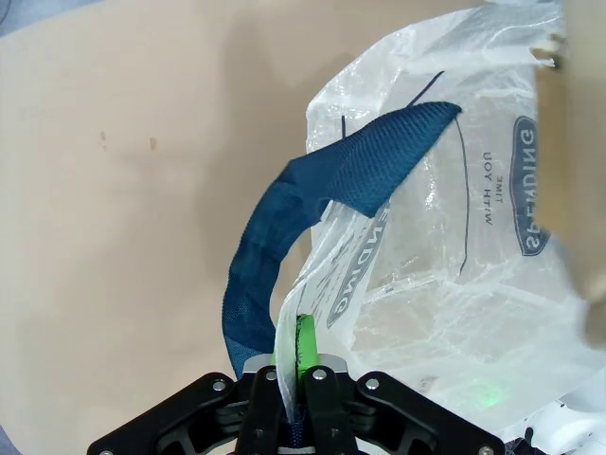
At what distance from the camera does the point at (x=115, y=269) appear? Use cm. Answer in a sentence.
Answer:
That's 33.6 cm.
How far back from the lens is the point at (x=123, y=90)? Use cm. Tell me briefly.
Answer:
Close to 31.0 cm.
From this vantage point, how far off is the point at (x=329, y=39)? Use cm. Answer in a sentence.
Answer:
The camera is 35.0 cm from the point at (x=329, y=39).
